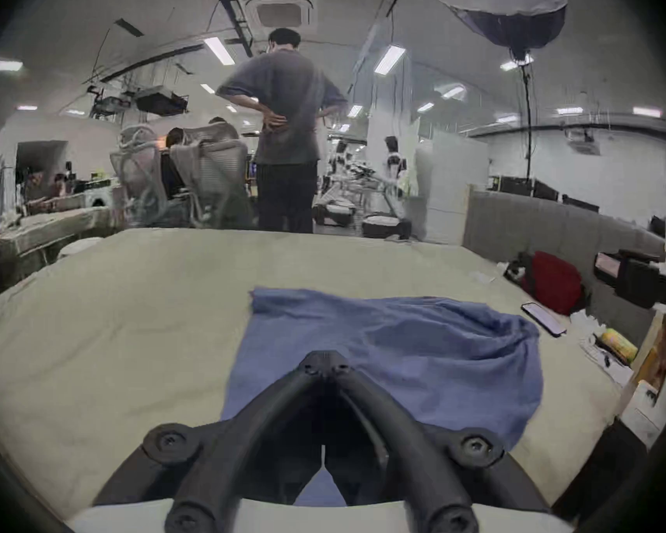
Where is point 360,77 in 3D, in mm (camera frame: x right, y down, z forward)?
(851, -5339, 4740)

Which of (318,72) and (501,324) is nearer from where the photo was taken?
(501,324)

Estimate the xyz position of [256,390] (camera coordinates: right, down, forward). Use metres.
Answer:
(-0.094, 0.156, 0.239)

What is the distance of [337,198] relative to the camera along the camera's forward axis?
166.22 inches

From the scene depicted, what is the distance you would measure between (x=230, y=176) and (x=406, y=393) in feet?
4.040

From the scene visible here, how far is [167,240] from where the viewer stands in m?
0.761

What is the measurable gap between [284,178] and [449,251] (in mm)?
902

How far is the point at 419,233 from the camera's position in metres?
3.315

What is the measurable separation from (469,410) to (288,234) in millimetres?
954

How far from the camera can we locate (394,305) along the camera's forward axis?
1.421ft

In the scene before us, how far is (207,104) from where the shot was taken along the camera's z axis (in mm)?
4515

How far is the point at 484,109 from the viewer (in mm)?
4975

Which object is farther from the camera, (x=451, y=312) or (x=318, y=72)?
(x=318, y=72)

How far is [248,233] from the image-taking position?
0.990 m

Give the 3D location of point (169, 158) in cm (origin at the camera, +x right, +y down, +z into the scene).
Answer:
(-108.5, -71.1, 108.6)

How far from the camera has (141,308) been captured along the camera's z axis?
1.101 feet

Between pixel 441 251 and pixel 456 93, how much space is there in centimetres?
736.0

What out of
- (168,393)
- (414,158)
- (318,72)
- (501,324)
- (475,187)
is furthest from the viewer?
(414,158)

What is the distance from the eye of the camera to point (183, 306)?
375 mm

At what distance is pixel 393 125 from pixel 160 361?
253.66 inches

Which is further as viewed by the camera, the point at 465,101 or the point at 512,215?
the point at 465,101

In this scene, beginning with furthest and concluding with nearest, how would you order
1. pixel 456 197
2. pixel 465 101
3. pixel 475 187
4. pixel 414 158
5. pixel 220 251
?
pixel 465 101 → pixel 414 158 → pixel 456 197 → pixel 475 187 → pixel 220 251

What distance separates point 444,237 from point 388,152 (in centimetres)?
153.0
